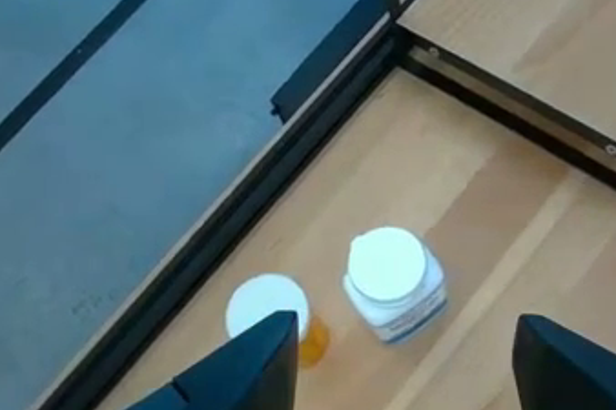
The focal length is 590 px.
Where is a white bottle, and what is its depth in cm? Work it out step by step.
Pixel: (396, 288)
Opposite edges: (356, 307), (429, 252)
Apparent size = sqrt((429 - 356)^2 + (307 - 252)^2) = 91 px
Real size: about 4.7 cm
Depth = focal length * real size / apparent size = 590 * 4.7 / 91 = 30.5 cm
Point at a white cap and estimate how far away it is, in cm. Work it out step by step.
Pixel: (389, 254)
Opposite edges: (349, 265), (427, 265)
Apparent size = 427 - 349 = 78 px
Real size: about 3.9 cm
Depth = focal length * real size / apparent size = 590 * 3.9 / 78 = 29.5 cm
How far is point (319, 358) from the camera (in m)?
0.36
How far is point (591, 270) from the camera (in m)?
0.36
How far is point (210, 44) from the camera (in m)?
1.59
